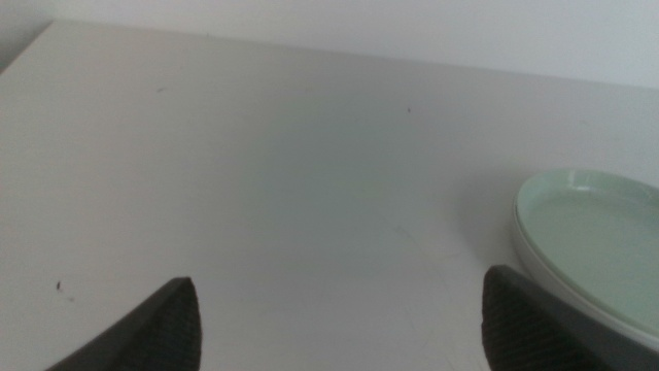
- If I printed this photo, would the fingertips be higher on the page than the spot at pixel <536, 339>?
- yes
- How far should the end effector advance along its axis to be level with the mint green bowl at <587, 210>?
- about 27.2 cm
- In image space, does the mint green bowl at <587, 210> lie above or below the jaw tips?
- above
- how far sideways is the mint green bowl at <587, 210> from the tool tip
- right 22.3 cm
